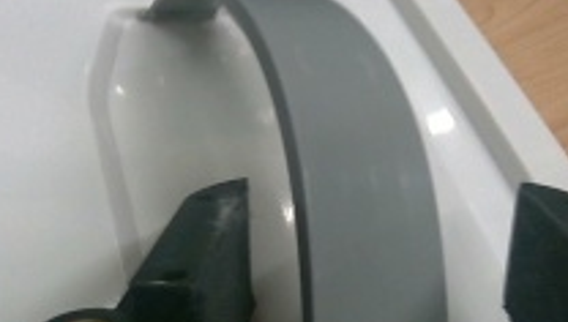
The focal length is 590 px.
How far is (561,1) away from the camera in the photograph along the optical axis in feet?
1.570

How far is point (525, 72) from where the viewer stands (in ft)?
1.333

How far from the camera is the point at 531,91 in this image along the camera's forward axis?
1.292 ft

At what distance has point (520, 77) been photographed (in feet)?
1.318
